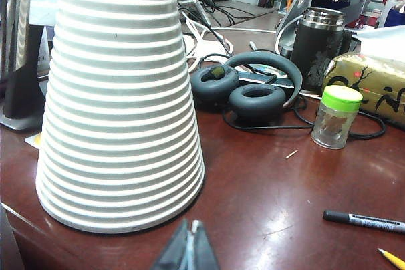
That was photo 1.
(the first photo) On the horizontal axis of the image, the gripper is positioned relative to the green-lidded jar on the left.
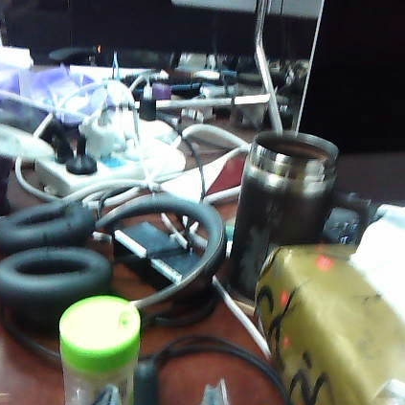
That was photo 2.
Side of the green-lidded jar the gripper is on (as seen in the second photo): right
